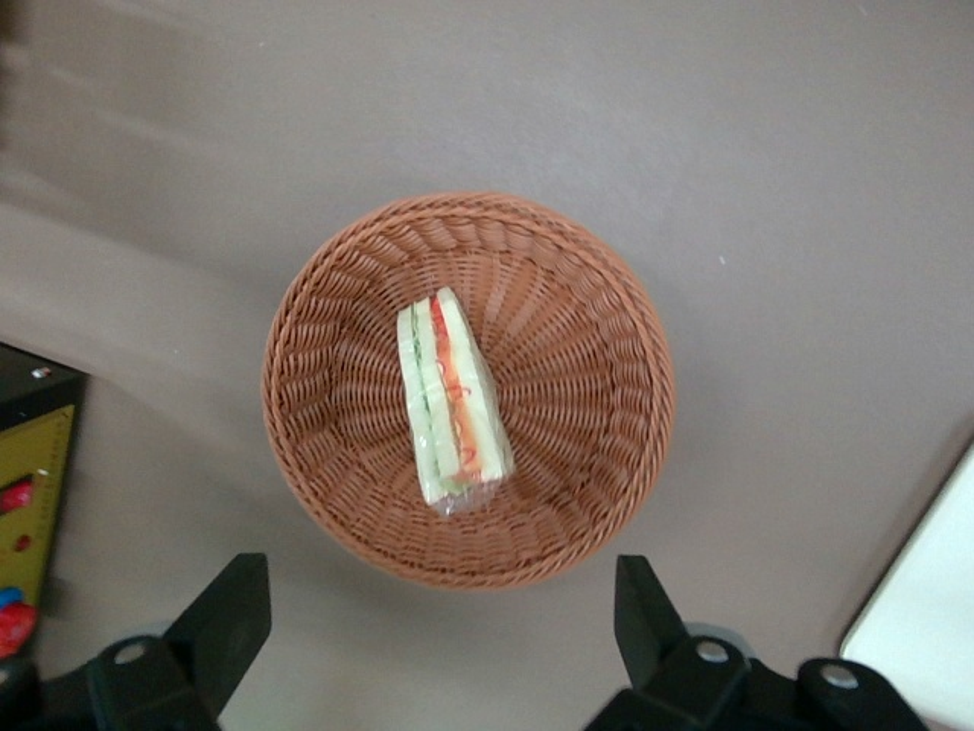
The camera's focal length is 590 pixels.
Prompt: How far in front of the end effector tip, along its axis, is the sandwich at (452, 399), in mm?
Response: About 216 millimetres along the axis.

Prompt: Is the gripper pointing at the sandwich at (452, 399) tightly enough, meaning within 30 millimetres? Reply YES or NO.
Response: YES

